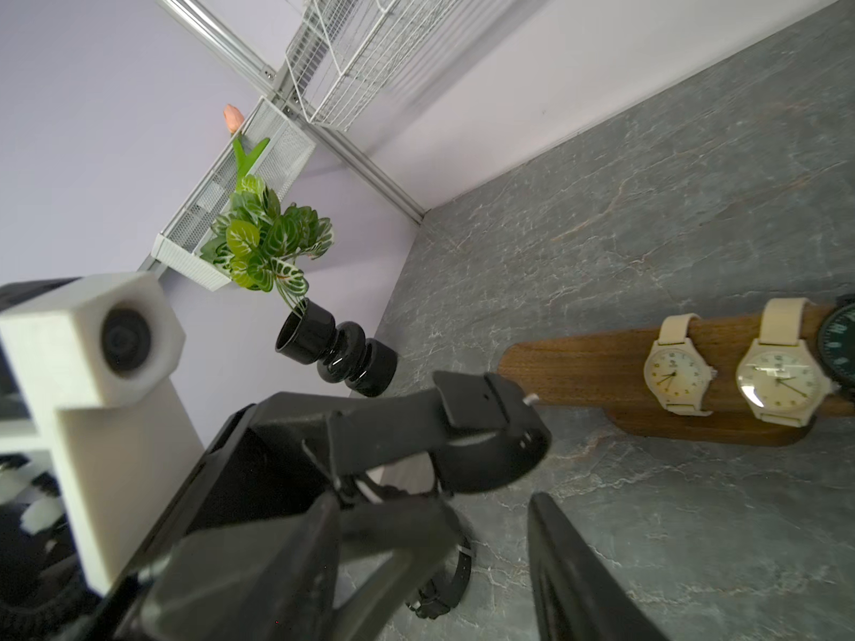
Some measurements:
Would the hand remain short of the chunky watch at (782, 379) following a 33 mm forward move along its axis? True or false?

True.

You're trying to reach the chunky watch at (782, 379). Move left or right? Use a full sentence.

From the hand's current position, the chunky watch at (782, 379) is to the right.

